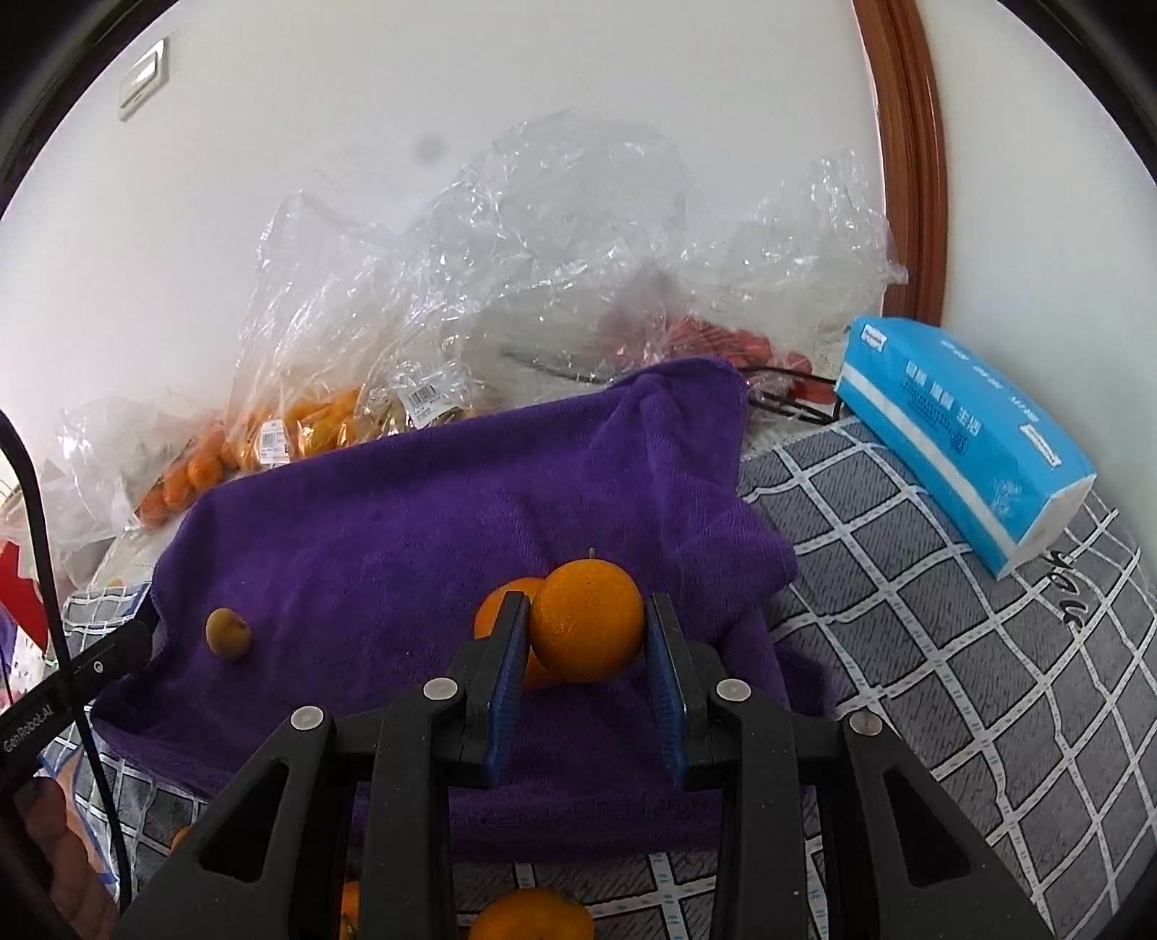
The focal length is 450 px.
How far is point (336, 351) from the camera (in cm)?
30.5
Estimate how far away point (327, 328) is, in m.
0.297
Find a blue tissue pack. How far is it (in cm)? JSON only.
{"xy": [946, 442], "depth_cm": 15.9}
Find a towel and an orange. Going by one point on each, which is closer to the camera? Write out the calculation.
Towel: at (359, 562), depth ~ 21.3 cm
Orange: at (588, 621), depth ~ 10.2 cm
Compare the depths: 10.2 < 21.3
Closer: orange
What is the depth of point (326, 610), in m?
0.189
